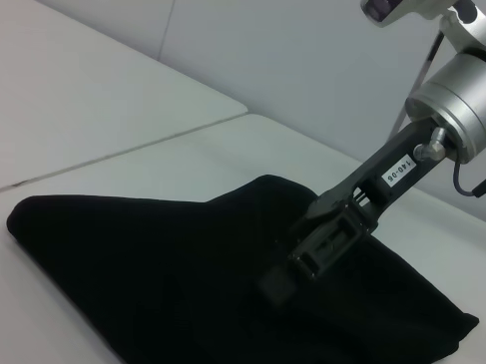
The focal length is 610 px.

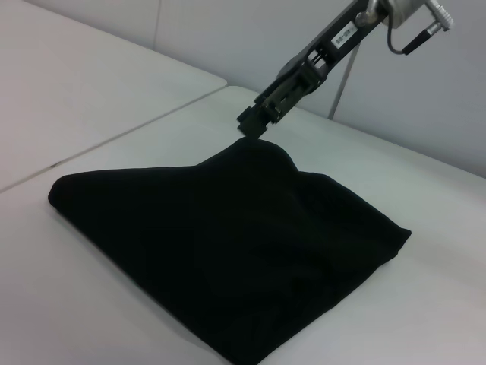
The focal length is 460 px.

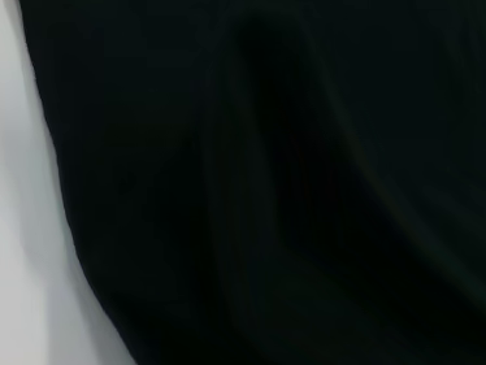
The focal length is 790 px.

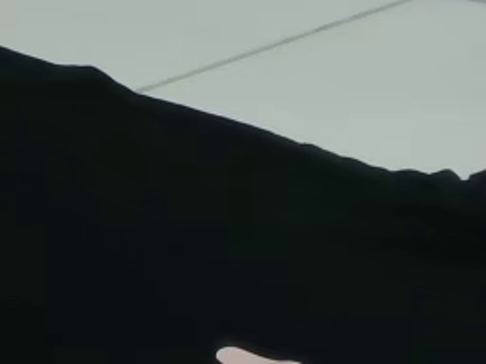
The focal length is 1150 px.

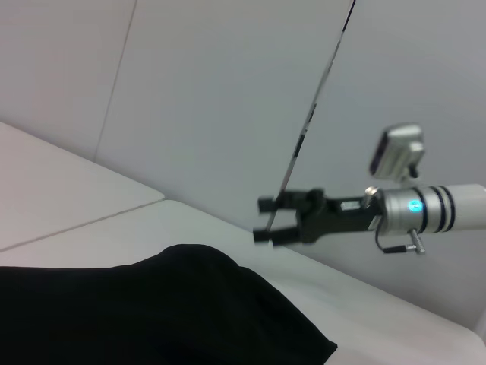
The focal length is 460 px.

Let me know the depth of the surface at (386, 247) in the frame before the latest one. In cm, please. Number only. 48.4
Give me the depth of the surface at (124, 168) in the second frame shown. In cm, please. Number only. 50.7
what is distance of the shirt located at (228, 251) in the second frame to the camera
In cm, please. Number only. 44.1
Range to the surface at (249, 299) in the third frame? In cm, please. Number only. 24.1
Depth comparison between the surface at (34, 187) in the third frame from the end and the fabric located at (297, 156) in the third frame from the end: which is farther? fabric located at (297, 156) in the third frame from the end
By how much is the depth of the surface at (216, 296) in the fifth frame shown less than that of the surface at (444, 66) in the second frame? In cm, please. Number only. 28.7
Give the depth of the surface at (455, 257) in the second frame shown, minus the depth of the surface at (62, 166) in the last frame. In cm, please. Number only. -32.4
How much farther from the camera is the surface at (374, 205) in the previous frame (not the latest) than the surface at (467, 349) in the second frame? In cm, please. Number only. 11.7
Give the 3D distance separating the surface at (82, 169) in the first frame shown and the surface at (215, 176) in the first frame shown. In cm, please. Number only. 14.8
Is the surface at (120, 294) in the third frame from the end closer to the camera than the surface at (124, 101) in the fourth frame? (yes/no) yes
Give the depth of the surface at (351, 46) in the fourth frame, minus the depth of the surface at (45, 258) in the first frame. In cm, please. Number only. 36.5
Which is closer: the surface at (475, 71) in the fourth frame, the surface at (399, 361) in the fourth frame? surface at (399, 361) in the fourth frame
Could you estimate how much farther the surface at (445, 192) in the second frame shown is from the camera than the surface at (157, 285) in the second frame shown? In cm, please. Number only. 30.5
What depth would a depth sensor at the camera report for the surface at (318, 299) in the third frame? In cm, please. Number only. 26.0
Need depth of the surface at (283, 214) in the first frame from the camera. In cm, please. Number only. 58.7
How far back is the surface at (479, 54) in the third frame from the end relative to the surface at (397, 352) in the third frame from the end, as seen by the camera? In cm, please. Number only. 19.7
